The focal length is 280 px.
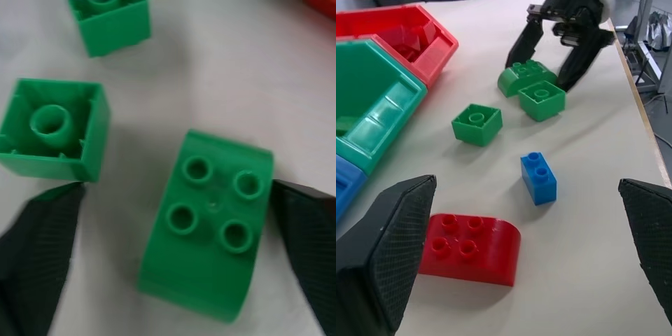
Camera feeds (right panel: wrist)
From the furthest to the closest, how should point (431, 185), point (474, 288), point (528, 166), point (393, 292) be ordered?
1. point (528, 166)
2. point (474, 288)
3. point (431, 185)
4. point (393, 292)

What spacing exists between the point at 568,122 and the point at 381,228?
0.653 ft

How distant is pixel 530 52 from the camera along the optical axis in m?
0.308

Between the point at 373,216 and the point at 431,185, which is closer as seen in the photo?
the point at 373,216

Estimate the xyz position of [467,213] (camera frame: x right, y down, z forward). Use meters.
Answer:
(-0.023, 0.029, 0.175)

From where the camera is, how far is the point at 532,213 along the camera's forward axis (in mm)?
170

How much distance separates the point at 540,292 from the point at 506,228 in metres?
0.037

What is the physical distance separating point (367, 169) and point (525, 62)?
209 mm

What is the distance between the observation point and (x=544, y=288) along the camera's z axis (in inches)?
5.33

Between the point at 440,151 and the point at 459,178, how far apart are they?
41 millimetres

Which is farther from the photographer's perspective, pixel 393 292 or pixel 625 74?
pixel 625 74

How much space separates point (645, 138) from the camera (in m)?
0.209

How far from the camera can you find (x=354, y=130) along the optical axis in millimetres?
202

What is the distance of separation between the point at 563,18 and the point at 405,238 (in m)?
0.254

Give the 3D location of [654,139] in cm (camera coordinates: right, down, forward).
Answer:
(11.6, -2.2, 20.9)

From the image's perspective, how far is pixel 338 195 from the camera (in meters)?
0.172

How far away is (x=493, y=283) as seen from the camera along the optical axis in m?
0.141

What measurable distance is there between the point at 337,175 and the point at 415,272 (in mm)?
125

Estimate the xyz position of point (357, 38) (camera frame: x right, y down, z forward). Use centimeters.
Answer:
(-13.8, -12.2, 25.9)

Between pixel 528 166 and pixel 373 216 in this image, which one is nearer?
pixel 373 216

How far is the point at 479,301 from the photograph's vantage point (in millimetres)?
136

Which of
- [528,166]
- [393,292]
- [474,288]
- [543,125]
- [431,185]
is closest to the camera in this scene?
[393,292]

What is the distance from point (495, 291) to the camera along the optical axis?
13.8cm
